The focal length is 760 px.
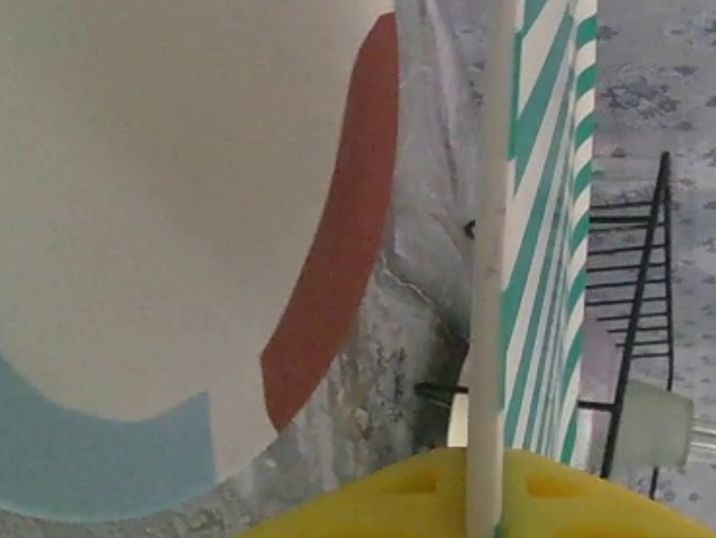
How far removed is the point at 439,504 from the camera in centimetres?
7.7

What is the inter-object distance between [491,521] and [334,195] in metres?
0.260

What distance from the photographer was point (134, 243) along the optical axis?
0.233 metres

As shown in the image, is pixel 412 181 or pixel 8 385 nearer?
pixel 8 385

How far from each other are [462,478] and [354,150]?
0.261 meters

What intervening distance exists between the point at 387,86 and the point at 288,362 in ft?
0.433

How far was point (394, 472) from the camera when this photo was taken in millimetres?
85

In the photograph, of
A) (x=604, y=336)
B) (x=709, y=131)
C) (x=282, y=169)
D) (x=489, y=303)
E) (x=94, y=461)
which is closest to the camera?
(x=489, y=303)

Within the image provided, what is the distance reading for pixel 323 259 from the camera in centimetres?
31.9

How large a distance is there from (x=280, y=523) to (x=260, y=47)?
223 millimetres

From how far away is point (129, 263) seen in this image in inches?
9.11

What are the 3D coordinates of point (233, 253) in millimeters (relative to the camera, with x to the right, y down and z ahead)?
(-42, -6, 275)

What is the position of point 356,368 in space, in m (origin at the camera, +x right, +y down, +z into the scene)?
(0.000, 0.046, 0.370)

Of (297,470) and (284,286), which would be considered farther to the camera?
(297,470)

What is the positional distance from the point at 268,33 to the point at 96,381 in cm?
13.1

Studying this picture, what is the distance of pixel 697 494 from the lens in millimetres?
908

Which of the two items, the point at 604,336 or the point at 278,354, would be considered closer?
the point at 278,354

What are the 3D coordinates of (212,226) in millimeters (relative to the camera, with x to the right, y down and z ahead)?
(-48, -15, 263)

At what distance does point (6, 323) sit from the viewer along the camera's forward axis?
199 millimetres

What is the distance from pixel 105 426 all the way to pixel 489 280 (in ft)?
0.606

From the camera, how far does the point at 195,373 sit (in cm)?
26.4

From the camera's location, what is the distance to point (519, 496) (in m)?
0.077

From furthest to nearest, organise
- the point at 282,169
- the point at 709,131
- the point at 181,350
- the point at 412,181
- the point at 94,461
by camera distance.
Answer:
the point at 709,131 > the point at 412,181 > the point at 282,169 > the point at 181,350 > the point at 94,461
